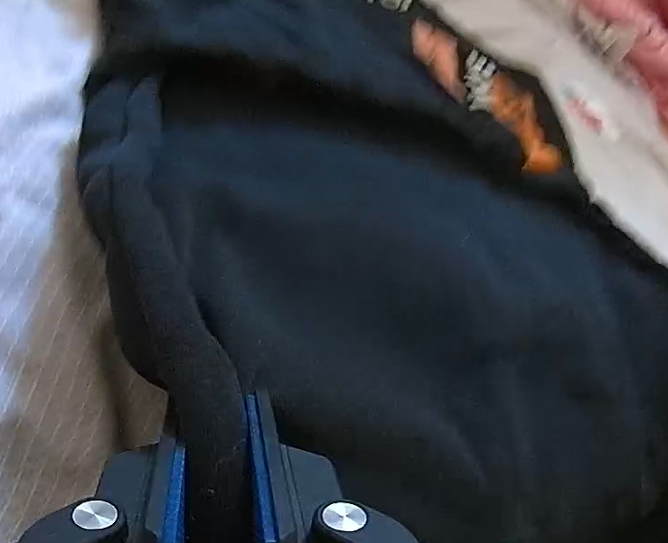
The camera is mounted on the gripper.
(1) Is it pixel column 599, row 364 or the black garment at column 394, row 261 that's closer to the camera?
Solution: the black garment at column 394, row 261
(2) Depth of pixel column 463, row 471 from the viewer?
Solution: 19.2 centimeters
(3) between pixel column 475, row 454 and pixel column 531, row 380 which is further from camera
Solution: pixel column 531, row 380
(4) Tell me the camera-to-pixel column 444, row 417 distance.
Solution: 20.0 centimeters
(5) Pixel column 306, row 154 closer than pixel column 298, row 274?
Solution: no
